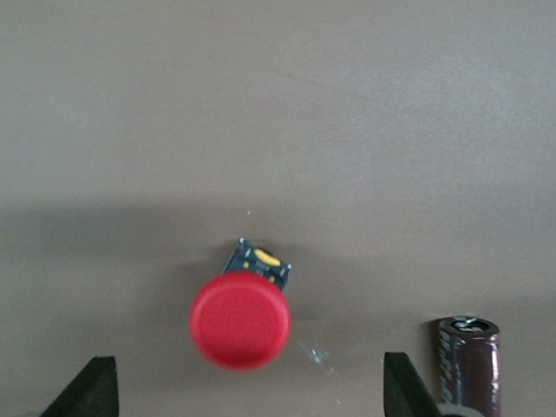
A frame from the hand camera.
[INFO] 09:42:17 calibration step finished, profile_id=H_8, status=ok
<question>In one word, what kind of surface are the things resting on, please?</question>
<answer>Tabletop</answer>
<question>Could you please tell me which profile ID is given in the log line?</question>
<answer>The profile ID in the log line is H_8.</answer>
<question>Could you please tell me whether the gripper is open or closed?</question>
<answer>The gripper is open.</answer>
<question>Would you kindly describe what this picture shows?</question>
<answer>A round red button-like piece attached to a small dark circuit board and a dark cylindrical capacitor rest on a plain grey-beige surface, with two dark gripper fingers at the bottom edge.</answer>
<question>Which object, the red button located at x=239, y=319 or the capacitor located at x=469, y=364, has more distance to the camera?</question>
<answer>The farther one is the capacitor.</answer>
